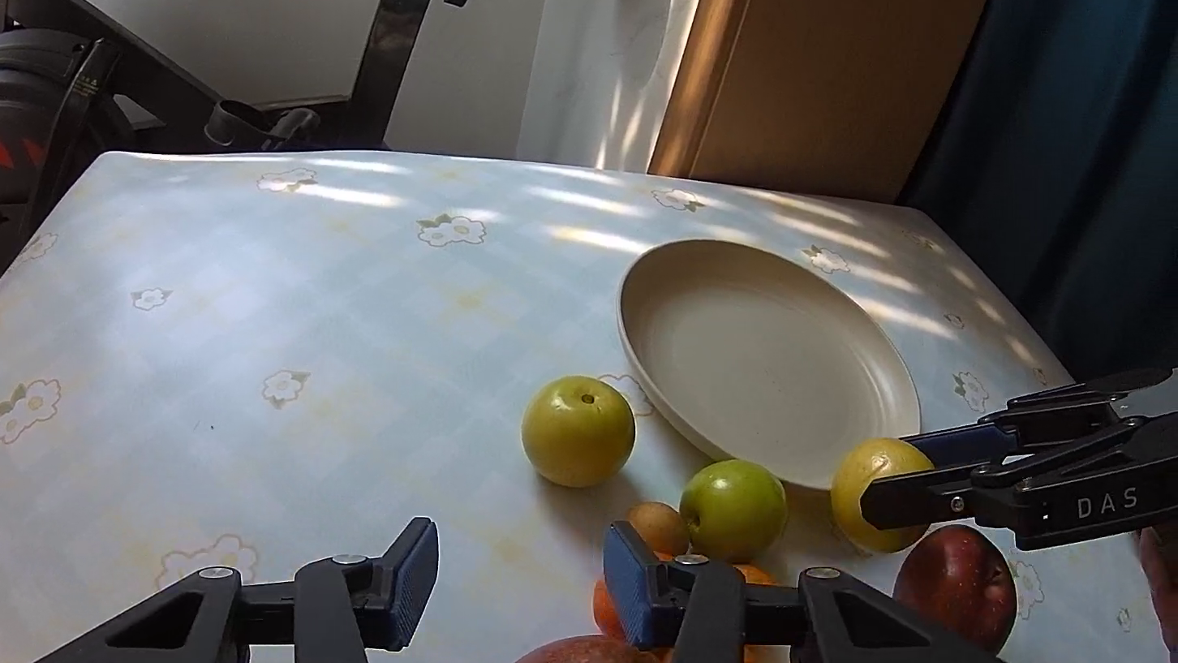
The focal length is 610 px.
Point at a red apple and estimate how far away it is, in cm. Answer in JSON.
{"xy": [955, 578], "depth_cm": 19.6}
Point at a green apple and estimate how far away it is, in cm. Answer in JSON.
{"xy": [576, 428], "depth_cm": 24.0}
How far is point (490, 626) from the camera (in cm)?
21.6
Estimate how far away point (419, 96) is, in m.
1.003
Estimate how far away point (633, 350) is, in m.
0.311
